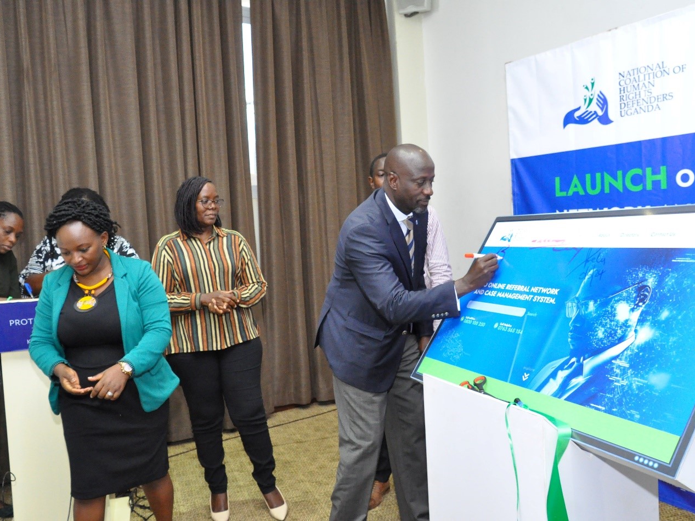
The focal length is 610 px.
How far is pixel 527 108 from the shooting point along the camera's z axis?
11.7ft

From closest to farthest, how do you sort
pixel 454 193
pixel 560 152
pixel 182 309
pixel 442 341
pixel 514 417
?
pixel 514 417, pixel 442 341, pixel 182 309, pixel 560 152, pixel 454 193

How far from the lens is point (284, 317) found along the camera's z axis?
4.33 meters

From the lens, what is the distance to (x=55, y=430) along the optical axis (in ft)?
8.50

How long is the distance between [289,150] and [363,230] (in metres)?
2.38

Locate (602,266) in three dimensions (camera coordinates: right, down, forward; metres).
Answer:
(0.67, 0.02, 1.60)

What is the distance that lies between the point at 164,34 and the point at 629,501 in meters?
3.63

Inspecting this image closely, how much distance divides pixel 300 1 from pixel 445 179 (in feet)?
5.32

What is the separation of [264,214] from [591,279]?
2924 mm

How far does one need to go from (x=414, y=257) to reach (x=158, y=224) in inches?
83.9

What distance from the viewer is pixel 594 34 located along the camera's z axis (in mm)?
3259

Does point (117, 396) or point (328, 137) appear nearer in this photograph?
point (117, 396)

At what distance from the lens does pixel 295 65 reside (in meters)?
4.38

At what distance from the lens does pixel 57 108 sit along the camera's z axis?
3563mm

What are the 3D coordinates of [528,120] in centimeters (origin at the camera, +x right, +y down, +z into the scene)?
(106, -82, 357)

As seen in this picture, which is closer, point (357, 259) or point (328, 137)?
point (357, 259)

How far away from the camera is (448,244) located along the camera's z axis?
4.53 metres

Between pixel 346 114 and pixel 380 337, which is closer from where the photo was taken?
pixel 380 337

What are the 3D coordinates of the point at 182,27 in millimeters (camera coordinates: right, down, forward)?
(-1045, -1480, 3914)

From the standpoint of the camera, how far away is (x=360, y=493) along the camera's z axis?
217 cm

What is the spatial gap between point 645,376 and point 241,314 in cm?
189

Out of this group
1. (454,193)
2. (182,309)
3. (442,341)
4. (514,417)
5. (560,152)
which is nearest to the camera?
(514,417)

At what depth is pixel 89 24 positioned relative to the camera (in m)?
3.71
